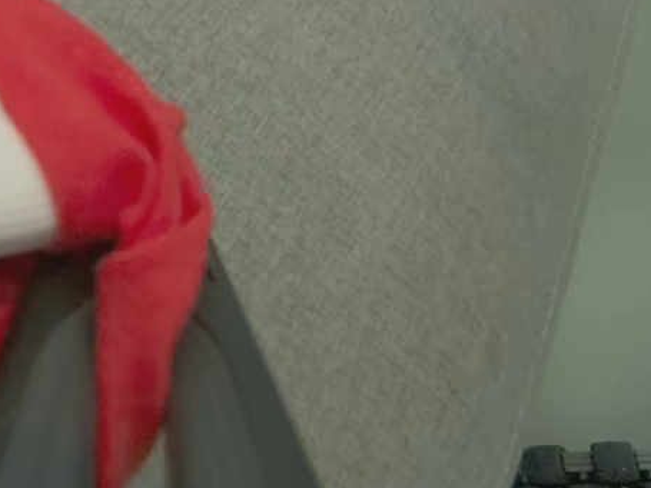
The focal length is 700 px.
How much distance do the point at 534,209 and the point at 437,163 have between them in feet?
0.10

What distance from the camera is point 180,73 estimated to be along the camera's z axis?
130 mm

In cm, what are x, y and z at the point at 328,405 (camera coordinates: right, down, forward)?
(0.0, 2.8, 13.0)

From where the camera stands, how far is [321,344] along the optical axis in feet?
0.44

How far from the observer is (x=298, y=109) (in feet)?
0.48

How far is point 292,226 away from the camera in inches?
5.37

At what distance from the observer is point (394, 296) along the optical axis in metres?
0.15

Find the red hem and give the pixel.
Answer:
(136, 245)

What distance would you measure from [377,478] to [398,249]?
0.04 meters

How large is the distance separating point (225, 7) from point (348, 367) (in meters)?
0.07

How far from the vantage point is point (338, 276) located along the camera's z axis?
5.51 inches

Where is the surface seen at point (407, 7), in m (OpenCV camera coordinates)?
(0.020, -0.057, 0.175)

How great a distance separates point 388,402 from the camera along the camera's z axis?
5.50 inches

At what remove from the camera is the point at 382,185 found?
0.506 ft

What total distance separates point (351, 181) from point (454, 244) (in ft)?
0.09
